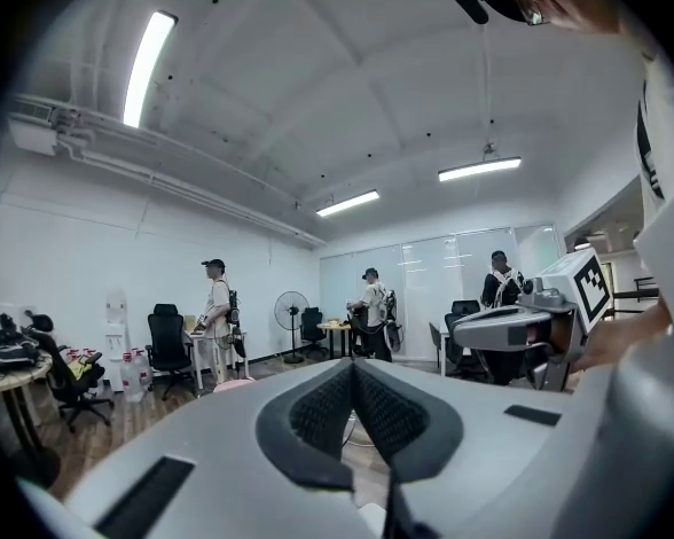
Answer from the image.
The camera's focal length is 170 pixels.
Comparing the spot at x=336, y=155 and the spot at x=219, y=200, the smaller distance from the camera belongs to the spot at x=219, y=200.
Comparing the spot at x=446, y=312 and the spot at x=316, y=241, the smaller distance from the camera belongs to the spot at x=446, y=312.
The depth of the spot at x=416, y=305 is 3.1 m.
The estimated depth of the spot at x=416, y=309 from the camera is 3.1 m.
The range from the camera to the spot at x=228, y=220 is 3.0 m.
